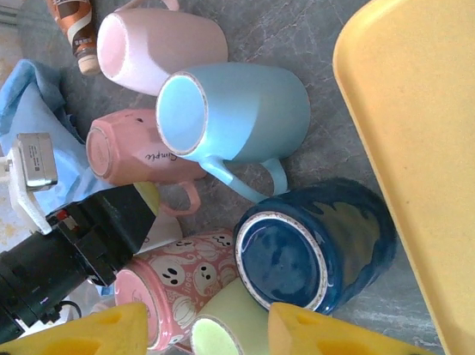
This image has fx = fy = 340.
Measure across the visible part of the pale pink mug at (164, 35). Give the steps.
Physical size ≈ 10.5 cm
Edge pixels: (100, 67), (202, 17)
Apparent size = √((202 - 100)² + (67 - 17)²) = 114 px
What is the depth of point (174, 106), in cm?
23.9
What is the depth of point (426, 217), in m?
0.223
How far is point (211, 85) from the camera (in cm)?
21.7
